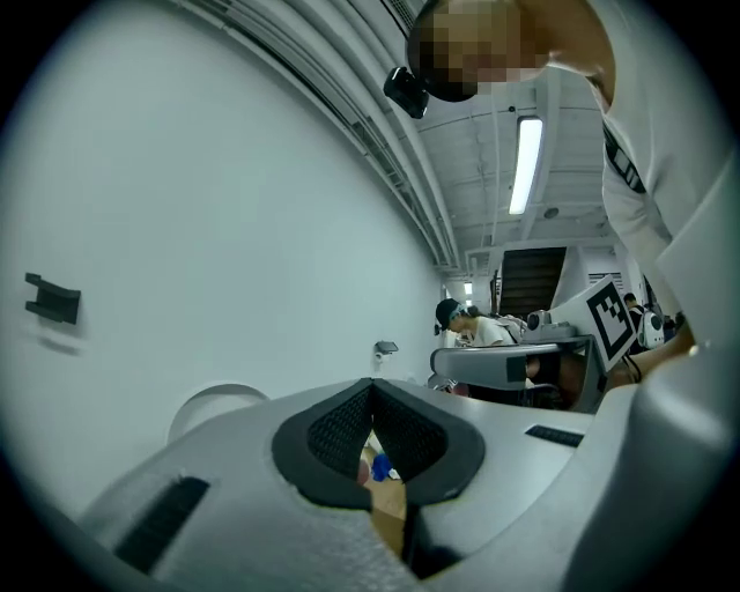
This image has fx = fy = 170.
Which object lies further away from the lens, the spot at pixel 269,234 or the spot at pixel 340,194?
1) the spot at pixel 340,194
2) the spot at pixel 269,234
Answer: 1
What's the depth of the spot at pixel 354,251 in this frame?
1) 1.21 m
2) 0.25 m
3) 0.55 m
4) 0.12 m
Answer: 1
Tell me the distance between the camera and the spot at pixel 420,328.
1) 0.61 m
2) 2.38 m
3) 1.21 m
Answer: 2
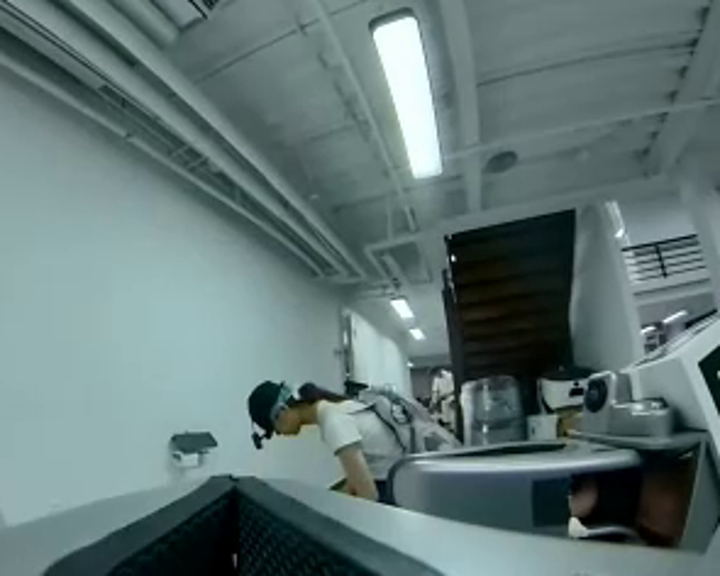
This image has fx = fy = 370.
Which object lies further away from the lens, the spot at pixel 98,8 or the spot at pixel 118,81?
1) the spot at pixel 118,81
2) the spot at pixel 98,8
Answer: 1
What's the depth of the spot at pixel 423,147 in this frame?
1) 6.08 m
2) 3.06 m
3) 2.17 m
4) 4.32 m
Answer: 3
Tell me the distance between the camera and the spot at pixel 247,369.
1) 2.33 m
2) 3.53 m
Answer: 1
